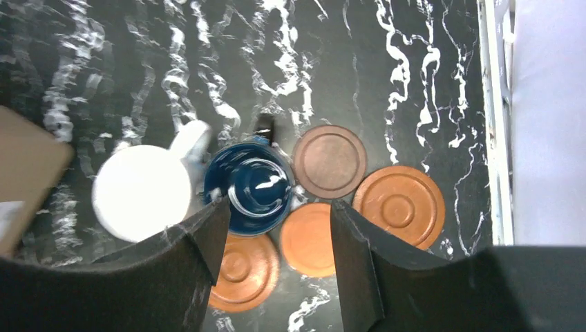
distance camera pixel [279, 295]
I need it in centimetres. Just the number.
36.6

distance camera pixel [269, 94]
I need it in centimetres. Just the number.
37.2

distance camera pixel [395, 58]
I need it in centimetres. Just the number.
36.8

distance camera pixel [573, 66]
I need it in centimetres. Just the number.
30.3

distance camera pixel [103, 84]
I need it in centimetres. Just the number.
37.9

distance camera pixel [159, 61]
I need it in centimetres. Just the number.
37.8

